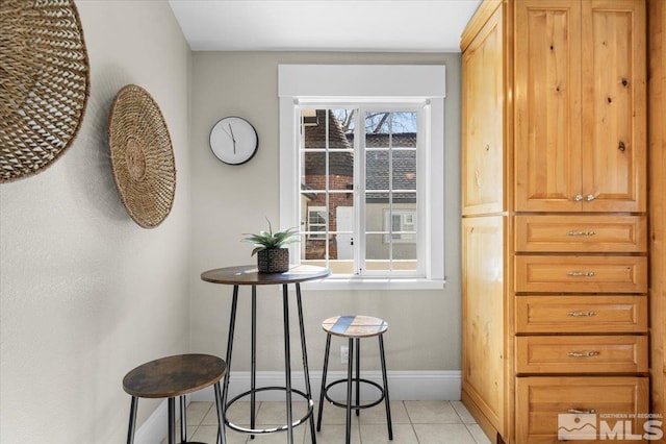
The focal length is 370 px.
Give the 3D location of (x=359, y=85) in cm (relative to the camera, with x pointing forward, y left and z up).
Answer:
(248, -18, 90)

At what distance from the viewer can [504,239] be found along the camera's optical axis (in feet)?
6.19

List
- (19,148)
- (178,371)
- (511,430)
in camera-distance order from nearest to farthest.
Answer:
(19,148)
(178,371)
(511,430)

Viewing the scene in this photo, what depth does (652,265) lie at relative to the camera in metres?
1.86

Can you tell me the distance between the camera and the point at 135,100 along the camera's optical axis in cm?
173

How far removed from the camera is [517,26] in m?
1.86

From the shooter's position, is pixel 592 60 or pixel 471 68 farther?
pixel 471 68

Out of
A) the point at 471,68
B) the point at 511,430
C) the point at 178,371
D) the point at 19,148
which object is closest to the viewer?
the point at 19,148

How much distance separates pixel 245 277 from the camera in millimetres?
1720

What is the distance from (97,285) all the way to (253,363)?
37.5 inches

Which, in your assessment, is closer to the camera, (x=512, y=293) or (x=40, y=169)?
(x=40, y=169)

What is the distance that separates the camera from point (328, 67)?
2.47 m

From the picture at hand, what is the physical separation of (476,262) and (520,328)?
50cm

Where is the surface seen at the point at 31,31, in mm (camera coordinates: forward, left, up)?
(1067, 864, 544)

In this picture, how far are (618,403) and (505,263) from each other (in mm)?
899

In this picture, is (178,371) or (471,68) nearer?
(178,371)

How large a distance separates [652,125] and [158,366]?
101 inches

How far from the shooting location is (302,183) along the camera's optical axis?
263 cm

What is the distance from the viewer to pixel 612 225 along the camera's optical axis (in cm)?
187

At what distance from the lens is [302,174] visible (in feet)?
8.65

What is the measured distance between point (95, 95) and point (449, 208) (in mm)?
2066

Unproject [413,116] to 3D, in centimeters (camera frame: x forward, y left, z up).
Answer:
(262, -57, 74)

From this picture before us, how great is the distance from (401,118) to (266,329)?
173cm
